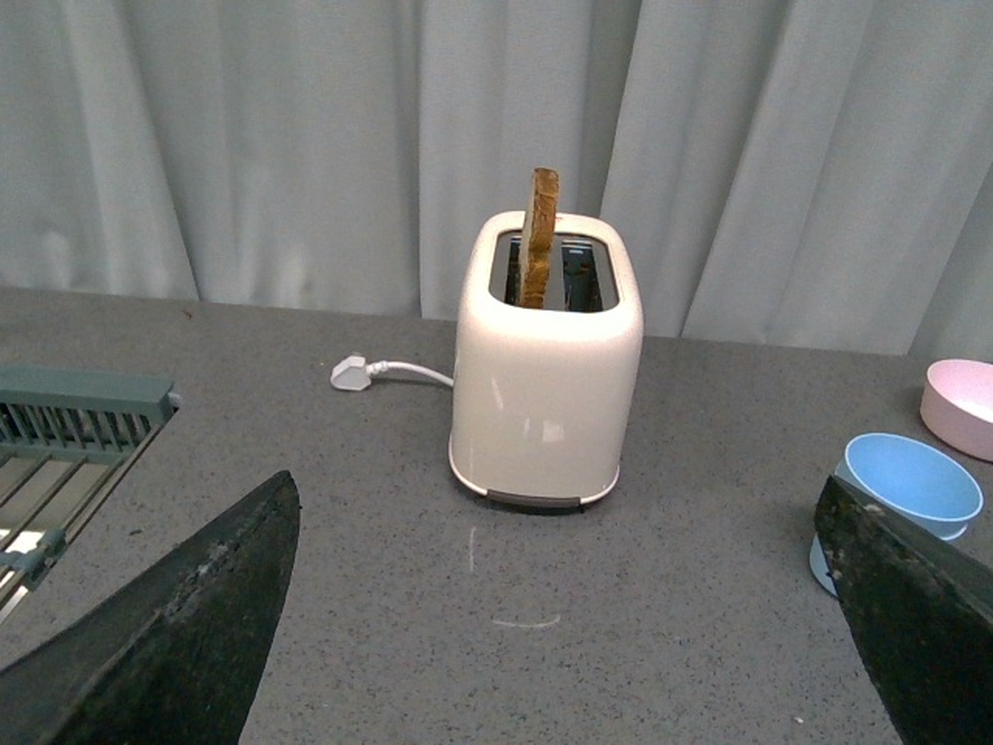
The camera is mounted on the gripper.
**need width of the toaster
Roughly is fine.**
12 centimeters.

**How long is the toaster, measured along its longest visible side? Roughly is fine.**
25 centimeters.

**What depth would a depth sensor at the camera report for the toaster? Roughly is fine.**
40 centimeters.

